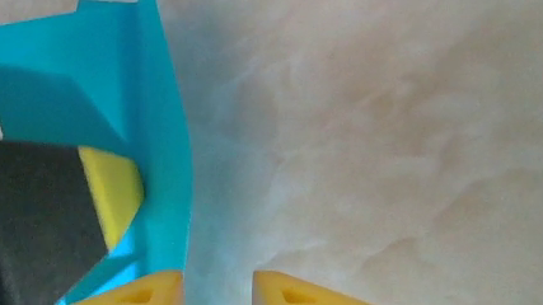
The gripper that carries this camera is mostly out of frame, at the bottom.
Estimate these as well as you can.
- my fingertips and the blue paper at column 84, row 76, less than 9.3 inches apart? (yes/no)
- yes
